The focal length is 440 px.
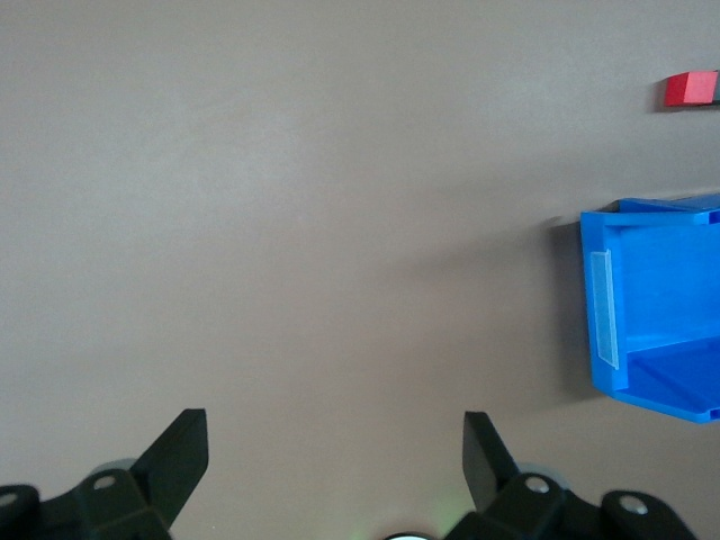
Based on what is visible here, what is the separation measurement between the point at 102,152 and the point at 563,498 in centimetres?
62.0

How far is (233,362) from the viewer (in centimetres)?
61.1

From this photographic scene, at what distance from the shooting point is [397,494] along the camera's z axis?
658 millimetres

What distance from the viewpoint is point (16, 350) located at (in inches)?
23.65

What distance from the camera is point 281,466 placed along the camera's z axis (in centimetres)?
64.6

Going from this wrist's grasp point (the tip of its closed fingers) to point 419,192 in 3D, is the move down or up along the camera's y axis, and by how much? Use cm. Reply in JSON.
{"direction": "up", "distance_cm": 16.8}

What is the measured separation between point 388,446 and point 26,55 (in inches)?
27.15

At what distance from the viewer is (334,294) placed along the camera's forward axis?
59.1cm

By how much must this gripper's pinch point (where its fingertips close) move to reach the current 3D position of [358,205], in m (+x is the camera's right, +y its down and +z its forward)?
(0.004, -0.152, 0.402)

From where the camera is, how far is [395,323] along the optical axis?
1.972 feet

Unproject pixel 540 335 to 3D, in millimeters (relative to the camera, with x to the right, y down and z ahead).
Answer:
(247, 85, 606)

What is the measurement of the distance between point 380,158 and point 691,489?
2.240ft

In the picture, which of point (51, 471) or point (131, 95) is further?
point (51, 471)

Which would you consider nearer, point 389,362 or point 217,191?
point 217,191

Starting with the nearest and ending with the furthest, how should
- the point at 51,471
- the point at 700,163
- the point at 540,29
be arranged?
the point at 540,29 < the point at 700,163 < the point at 51,471

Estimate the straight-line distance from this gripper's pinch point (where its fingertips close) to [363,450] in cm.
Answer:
51.6

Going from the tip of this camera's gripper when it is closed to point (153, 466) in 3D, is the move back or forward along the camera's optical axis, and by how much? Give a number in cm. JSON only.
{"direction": "back", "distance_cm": 4.9}

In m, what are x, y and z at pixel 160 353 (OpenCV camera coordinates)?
(-0.284, 0.110, 0.606)

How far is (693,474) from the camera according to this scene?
2.147 ft

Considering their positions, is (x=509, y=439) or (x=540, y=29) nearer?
(x=540, y=29)

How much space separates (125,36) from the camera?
0.518 metres

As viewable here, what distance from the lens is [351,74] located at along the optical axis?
1.745 feet

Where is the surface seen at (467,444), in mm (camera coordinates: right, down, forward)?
(34, 56, 142)

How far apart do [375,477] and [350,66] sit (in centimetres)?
57.2

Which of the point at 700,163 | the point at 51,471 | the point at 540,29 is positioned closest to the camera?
the point at 540,29

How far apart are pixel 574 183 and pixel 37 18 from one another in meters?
0.685
